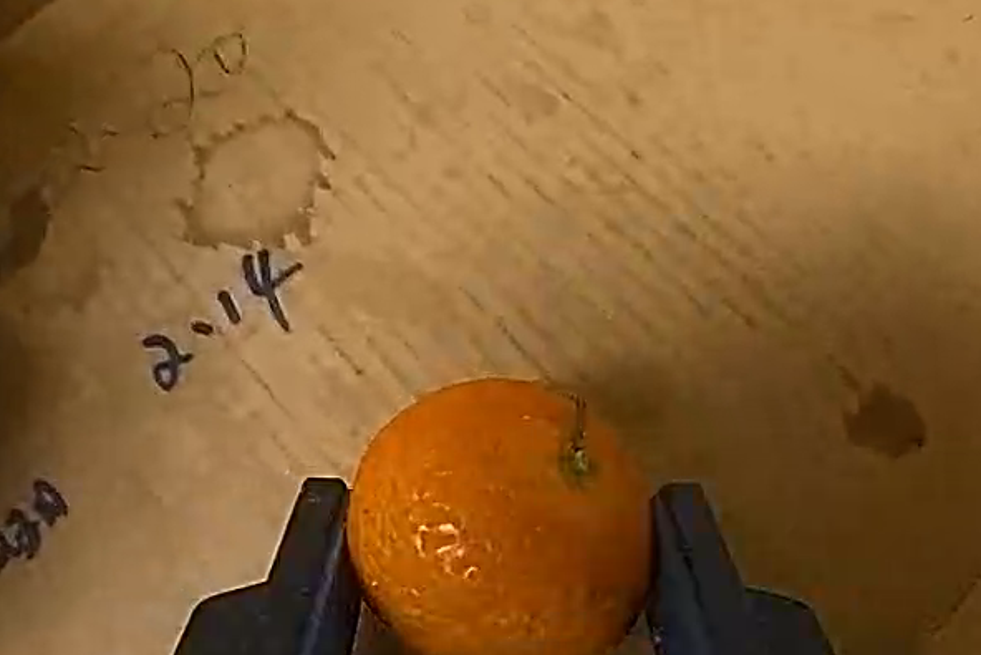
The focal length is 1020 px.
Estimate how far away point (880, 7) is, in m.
0.174
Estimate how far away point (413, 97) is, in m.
0.169
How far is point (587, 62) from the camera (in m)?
0.171
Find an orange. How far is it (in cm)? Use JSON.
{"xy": [502, 548], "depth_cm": 10.0}
